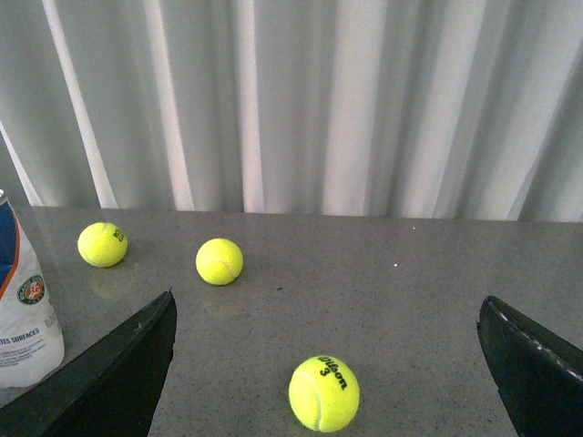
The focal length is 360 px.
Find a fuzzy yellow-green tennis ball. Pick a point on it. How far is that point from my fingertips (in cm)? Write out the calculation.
Where the fingertips would meet: at (320, 304), depth ≈ 10.0 cm
Fuzzy yellow-green tennis ball: at (324, 391), depth ≈ 32.4 cm
Forward = object depth − fingertip depth = 32.4 − 10.0 = 22.4 cm
Right of the fingertips ≈ 2.2 cm
Down from the fingertips ≈ 12.9 cm
Total distance = √(forward² + right² + down²) = √(22.4² + 2.2² + 12.9²) = 25.9 cm
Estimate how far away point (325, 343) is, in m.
0.443
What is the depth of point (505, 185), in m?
0.694
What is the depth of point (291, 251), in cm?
61.2
